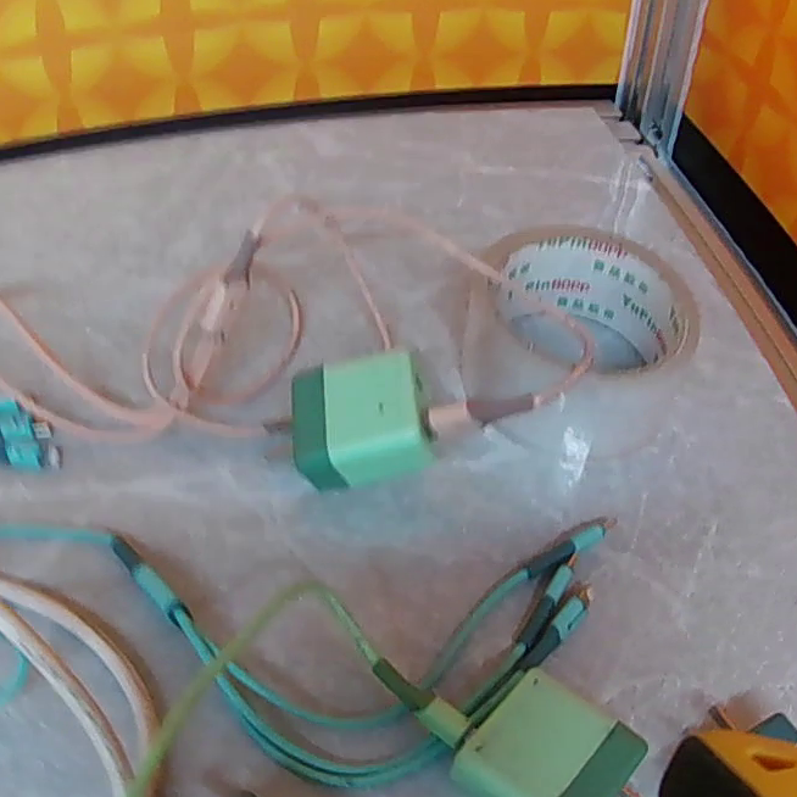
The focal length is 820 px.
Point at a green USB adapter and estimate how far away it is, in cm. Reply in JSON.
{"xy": [361, 429], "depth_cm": 27.4}
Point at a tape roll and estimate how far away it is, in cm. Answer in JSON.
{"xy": [631, 300], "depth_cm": 32.6}
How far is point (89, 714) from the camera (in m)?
0.217
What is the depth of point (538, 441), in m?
0.300
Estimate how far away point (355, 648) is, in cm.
25.5
